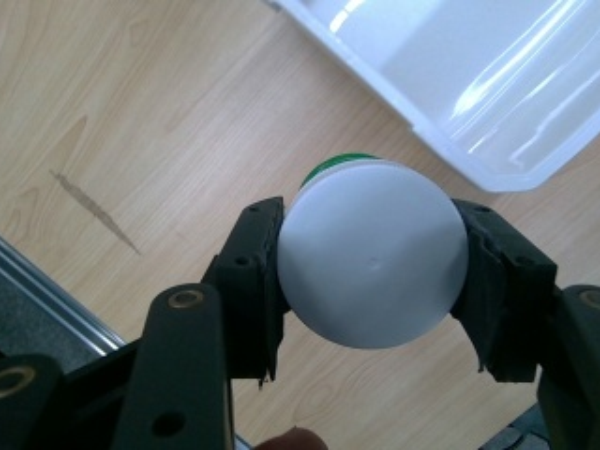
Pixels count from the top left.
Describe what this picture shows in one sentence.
A black gripper holds a round container with a white lid above a light wood-grain surface, next to a clear or whitish plastic tray.
Which one is less deep in the scene, the small round container near column 372, row 265 or the surface at column 597, row 332? Answer in a sentence.
From the camera's viewpoint, the closer of the small round container near column 372, row 265 and the surface at column 597, row 332 is the surface at column 597, row 332.
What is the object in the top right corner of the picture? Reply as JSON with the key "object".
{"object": "translucent white plastic tray"}
